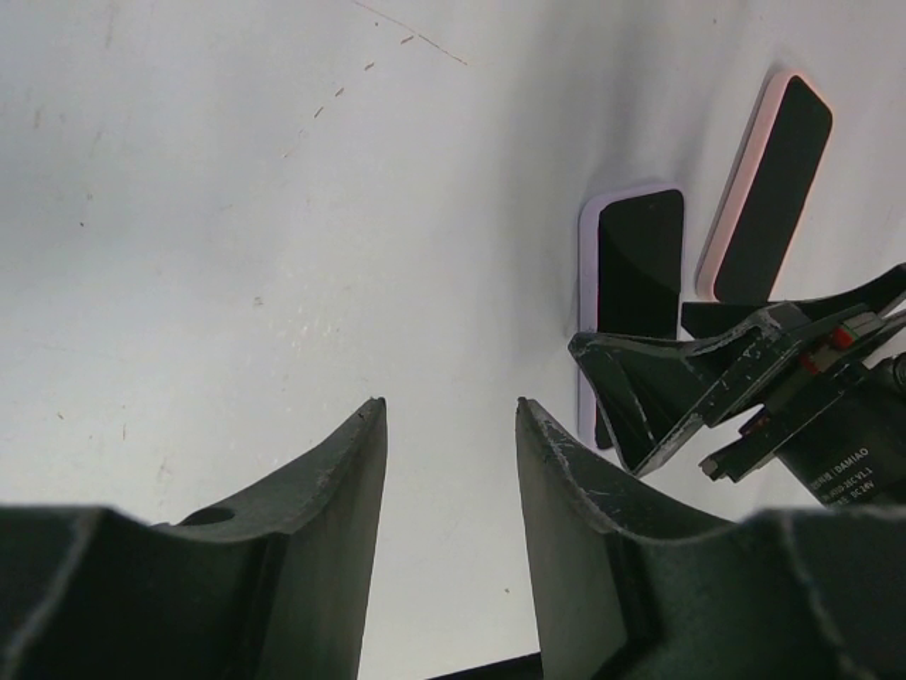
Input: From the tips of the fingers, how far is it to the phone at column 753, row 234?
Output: The distance from the fingertips to the phone at column 753, row 234 is 29.8 centimetres.
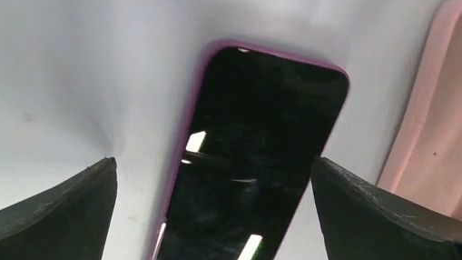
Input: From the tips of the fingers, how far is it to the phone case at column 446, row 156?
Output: The distance from the fingertips to the phone case at column 446, row 156 is 14.4 centimetres.
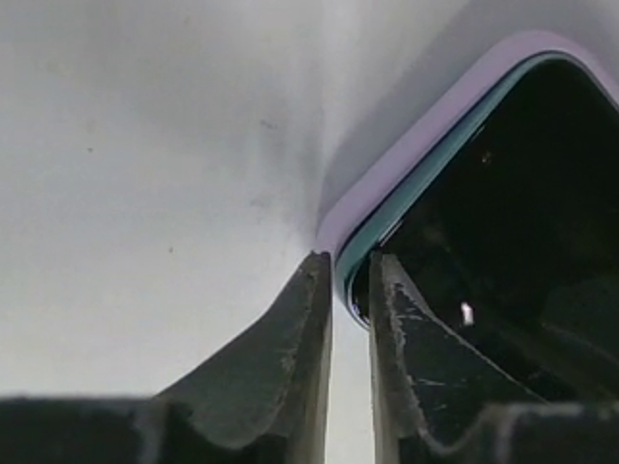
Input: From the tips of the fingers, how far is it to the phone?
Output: The distance from the fingertips to the phone is 4.9 centimetres.
